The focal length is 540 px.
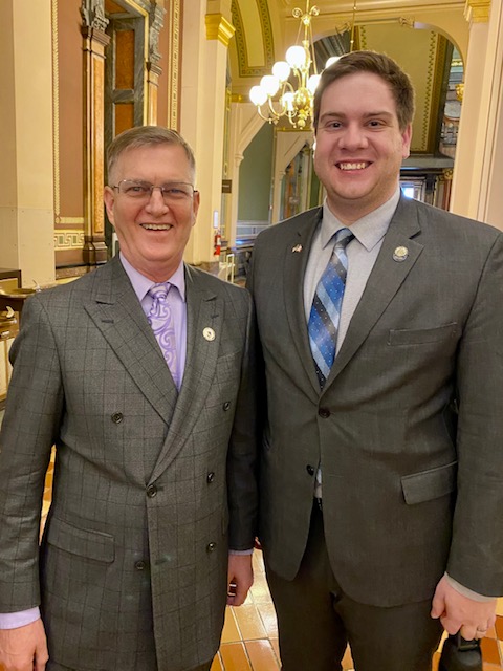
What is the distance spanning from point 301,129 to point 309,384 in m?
12.7

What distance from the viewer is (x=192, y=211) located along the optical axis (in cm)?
133

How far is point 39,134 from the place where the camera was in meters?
4.05

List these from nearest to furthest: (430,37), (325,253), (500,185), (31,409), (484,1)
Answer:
1. (31,409)
2. (325,253)
3. (500,185)
4. (484,1)
5. (430,37)

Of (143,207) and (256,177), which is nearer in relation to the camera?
(143,207)

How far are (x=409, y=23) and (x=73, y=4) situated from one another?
670 cm

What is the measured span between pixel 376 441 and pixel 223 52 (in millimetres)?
7348

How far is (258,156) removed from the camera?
13.0 metres

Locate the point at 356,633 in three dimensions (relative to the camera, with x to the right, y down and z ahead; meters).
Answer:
(0.27, 0.78, 1.40)

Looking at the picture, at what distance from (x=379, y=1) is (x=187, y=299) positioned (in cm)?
990

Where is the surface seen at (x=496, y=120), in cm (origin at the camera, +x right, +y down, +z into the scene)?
(134, -118, 294)

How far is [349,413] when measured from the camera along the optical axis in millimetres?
1273

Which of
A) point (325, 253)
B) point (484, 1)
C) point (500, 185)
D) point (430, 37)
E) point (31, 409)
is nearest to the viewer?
point (31, 409)

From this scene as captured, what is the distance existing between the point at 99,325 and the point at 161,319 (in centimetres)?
16

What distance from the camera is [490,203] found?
9.55ft

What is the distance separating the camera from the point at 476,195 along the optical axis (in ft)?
12.8

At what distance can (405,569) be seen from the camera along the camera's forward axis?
1317 mm

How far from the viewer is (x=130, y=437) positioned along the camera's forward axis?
1167mm

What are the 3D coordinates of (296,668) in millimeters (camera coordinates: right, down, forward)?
(130, 969, 1567)

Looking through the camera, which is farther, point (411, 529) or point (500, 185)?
point (500, 185)

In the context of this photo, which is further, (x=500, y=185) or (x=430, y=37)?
(x=430, y=37)

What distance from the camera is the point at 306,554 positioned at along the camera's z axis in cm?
142

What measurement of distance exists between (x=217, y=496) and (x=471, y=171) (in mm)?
5891
